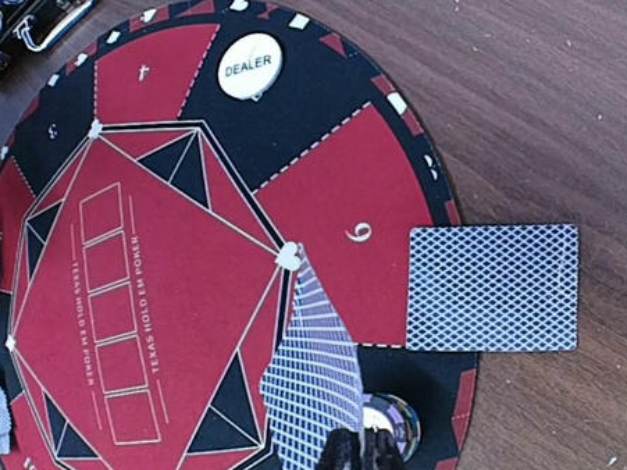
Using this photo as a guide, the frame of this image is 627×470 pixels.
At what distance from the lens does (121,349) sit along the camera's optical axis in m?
0.304

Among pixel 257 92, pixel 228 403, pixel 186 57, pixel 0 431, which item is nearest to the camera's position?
pixel 228 403

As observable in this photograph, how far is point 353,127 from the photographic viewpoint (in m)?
0.262

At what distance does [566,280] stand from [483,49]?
0.447 feet

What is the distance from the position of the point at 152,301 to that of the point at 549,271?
0.239 m

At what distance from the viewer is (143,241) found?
1.017 ft

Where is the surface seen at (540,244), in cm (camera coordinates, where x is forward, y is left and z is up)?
(21.1, -10.9, -0.6)

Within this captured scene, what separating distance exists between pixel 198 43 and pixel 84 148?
0.129 meters

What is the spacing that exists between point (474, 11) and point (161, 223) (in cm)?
24.0

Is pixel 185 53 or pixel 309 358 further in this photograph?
pixel 185 53

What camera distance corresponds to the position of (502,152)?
0.754 feet

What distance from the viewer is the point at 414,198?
9.54 inches

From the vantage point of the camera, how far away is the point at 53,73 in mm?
400

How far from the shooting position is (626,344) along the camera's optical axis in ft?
0.627

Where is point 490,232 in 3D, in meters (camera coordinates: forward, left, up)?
(0.222, -0.087, 0.000)

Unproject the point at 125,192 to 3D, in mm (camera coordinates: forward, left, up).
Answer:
(324, 136, 29)

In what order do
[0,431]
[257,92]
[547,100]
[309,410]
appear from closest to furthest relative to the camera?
[309,410] < [547,100] < [257,92] < [0,431]

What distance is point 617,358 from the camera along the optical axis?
7.55 inches

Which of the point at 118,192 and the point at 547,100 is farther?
the point at 118,192

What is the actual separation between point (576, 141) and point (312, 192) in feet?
0.484

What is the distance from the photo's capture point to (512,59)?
0.234m

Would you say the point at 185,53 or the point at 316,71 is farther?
the point at 185,53

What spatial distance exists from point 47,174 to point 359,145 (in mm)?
281
